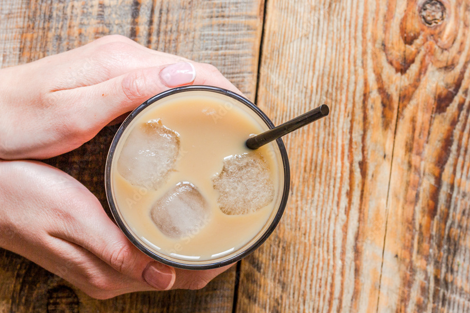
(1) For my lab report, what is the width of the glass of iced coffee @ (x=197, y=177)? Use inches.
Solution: ~3.6 in.
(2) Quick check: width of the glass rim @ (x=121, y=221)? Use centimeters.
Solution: ~9.0 cm.
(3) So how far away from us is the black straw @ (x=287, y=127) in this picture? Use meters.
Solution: ~0.258 m.
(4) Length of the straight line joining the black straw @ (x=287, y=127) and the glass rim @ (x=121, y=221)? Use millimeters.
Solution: ~92 mm.
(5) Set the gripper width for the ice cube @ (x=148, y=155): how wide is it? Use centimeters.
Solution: ~2.7 cm.
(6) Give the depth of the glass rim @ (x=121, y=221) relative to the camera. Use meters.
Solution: ~0.285 m.
